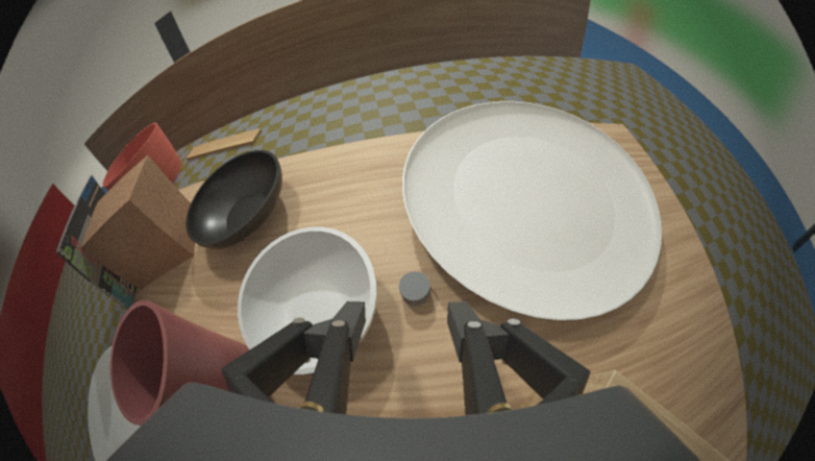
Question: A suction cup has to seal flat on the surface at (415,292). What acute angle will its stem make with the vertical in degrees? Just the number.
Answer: 0

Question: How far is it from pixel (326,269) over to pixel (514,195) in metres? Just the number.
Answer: 0.148

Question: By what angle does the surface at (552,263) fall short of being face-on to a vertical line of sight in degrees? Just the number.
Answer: 0

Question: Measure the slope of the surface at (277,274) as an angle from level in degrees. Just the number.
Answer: 50

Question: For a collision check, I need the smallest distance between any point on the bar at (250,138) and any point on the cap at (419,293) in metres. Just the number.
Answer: 0.266

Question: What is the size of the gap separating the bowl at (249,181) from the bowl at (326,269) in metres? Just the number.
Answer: 0.029

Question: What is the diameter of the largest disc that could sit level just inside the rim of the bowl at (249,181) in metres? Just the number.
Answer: 0.100

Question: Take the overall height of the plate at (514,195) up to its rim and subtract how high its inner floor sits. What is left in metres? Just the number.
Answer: 0.018

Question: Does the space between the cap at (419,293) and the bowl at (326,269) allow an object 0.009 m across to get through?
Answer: yep

